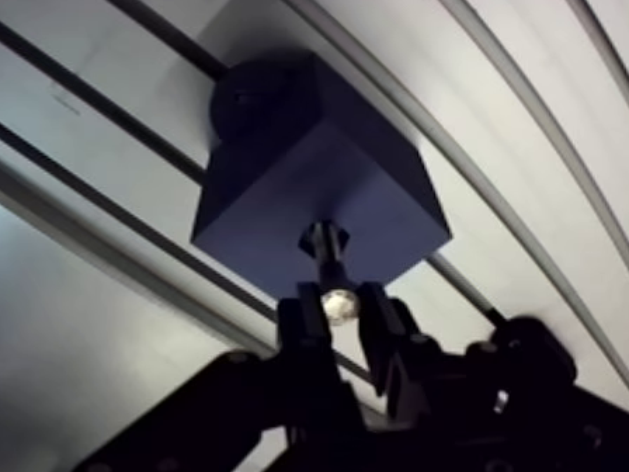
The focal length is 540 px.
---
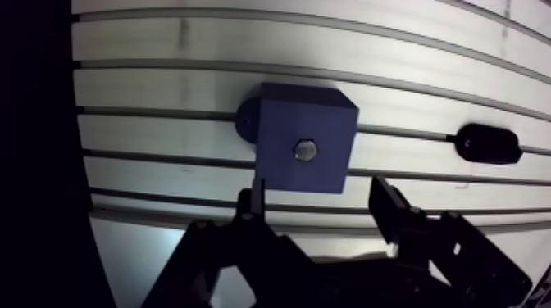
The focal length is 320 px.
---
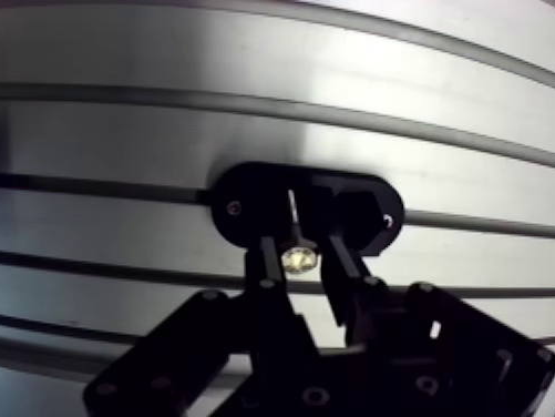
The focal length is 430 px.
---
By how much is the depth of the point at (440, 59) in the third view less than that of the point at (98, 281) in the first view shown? 0.090 m
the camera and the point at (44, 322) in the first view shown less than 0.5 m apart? Yes
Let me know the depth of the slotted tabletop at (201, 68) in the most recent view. Around 0.193 m
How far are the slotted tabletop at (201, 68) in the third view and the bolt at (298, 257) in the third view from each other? Around 0.099 m
